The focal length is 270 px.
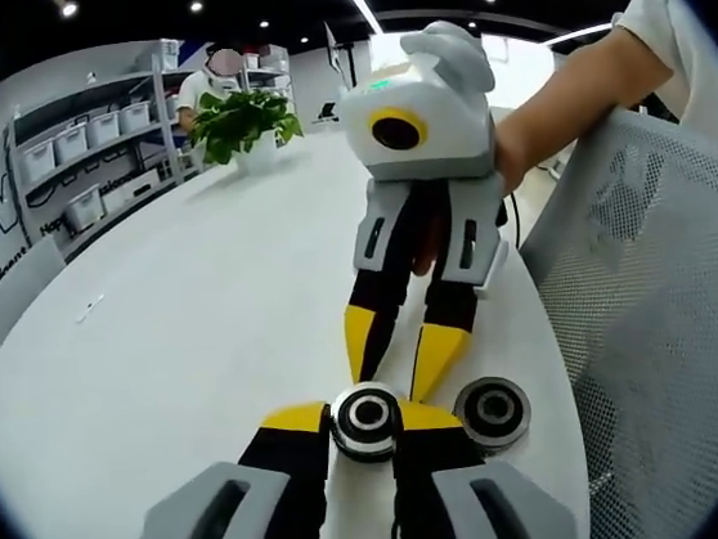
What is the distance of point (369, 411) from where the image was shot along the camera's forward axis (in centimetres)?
12.0

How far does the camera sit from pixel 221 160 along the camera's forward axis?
0.710m

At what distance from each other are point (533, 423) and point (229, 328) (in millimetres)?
235

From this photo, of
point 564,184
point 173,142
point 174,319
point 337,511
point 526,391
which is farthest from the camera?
point 173,142

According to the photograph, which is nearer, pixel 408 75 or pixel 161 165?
pixel 408 75

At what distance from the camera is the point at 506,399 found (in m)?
0.112

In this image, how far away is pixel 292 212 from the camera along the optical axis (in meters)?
0.421

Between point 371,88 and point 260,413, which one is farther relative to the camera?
point 260,413

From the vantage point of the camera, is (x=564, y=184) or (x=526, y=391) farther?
(x=564, y=184)

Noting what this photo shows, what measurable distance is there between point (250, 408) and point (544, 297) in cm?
26.3

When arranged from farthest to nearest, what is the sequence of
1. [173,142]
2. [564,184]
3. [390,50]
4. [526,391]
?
[390,50]
[173,142]
[564,184]
[526,391]

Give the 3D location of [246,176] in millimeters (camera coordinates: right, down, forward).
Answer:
(-355, -292, 775)

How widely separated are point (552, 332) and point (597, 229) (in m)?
0.100

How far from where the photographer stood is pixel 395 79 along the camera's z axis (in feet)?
0.326

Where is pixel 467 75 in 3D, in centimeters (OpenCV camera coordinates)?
(5.0, -9.4, 9.9)

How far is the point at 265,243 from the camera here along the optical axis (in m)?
0.340

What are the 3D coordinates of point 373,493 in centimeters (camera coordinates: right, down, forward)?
(0.6, 10.8, 9.9)

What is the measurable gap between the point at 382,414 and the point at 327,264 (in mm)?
180

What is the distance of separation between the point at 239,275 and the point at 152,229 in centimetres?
48.8

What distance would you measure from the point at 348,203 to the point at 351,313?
28.5 cm

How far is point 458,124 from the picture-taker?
0.105 metres

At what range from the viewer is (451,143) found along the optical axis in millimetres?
115

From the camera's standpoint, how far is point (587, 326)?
0.502ft
